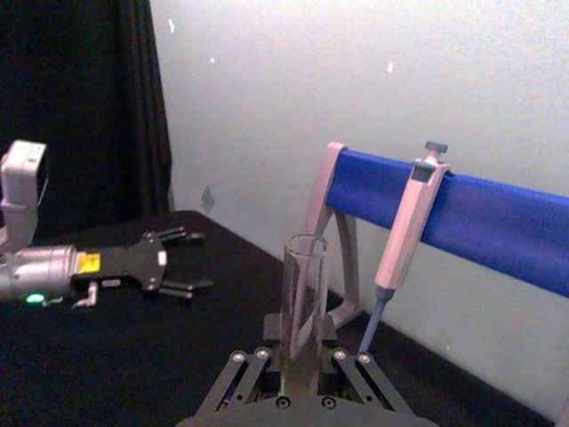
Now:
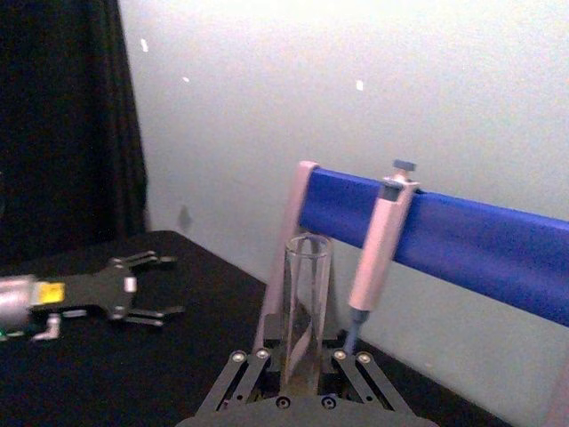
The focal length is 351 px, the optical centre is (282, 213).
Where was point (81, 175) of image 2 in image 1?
[109, 155]
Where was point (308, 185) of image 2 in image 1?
[336, 166]
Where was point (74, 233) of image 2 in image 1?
[102, 211]
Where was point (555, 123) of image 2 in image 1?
out of view
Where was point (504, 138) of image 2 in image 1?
[539, 121]
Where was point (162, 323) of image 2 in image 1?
[191, 295]
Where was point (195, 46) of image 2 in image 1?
[222, 27]
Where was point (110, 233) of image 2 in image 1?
[136, 212]
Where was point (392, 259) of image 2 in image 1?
[419, 240]
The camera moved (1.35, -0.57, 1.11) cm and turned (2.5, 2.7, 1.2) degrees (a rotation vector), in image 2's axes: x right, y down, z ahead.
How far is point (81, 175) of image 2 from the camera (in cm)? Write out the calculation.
Match in image 1: (109, 155)
Lens distortion: small
Corrected for the turn = (109, 155) rotated by (-2.5, -2.7, -1.2) degrees = (88, 173)
Shift in x = 88 − 81 = 7 px, too small to triangulate
Estimated depth ≈ 93.3 cm
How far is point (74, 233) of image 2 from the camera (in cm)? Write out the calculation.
Match in image 1: (102, 211)
Lens distortion: small
Corrected for the turn = (102, 211) rotated by (-2.5, -2.7, -1.2) degrees = (81, 231)
Shift in x = 81 − 74 = 7 px, too small to triangulate
Estimated depth ≈ 95.4 cm
